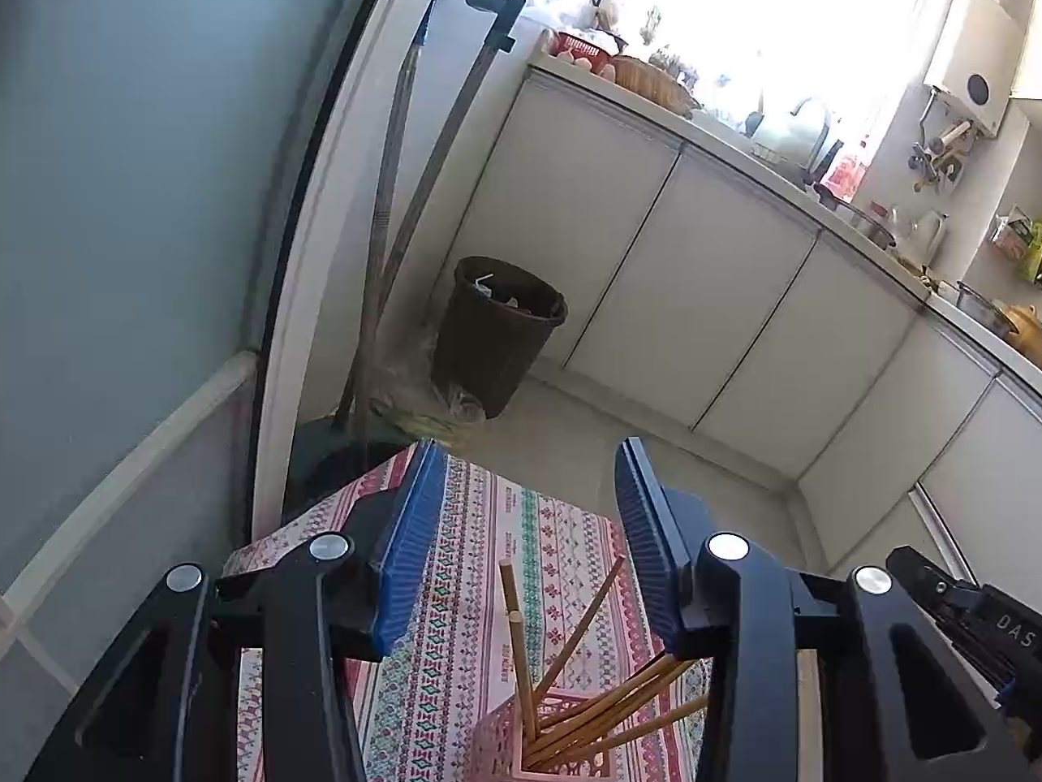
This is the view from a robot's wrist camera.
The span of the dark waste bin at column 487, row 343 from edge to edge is 21.5 cm.
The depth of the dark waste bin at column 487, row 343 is 101.4 cm.
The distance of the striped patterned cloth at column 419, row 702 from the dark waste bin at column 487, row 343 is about 74.8 cm.
